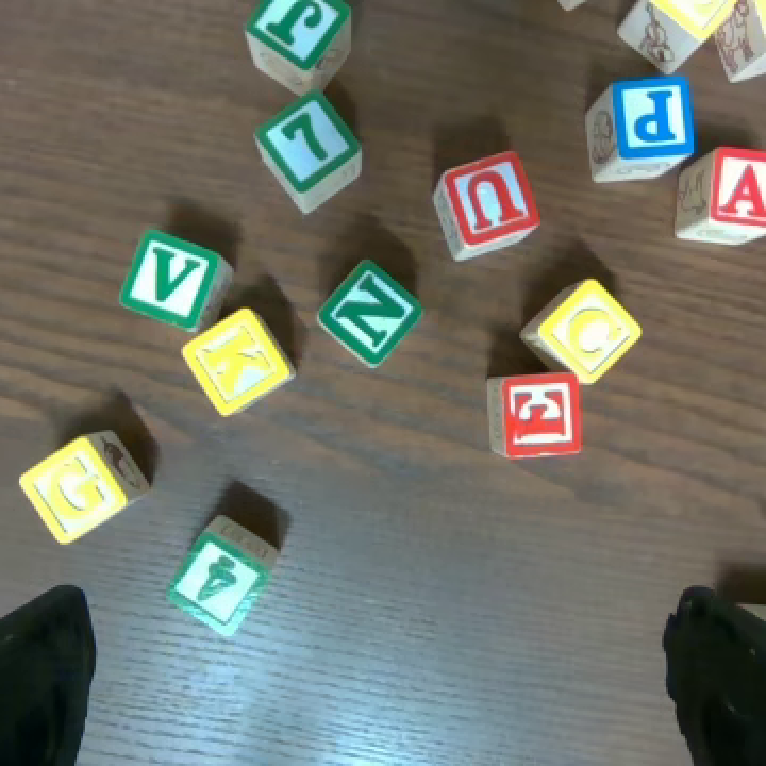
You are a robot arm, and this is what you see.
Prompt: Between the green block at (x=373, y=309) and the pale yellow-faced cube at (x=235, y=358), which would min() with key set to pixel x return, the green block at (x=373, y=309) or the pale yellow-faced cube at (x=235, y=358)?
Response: the pale yellow-faced cube

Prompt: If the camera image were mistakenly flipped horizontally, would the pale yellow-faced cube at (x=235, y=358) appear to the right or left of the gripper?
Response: right

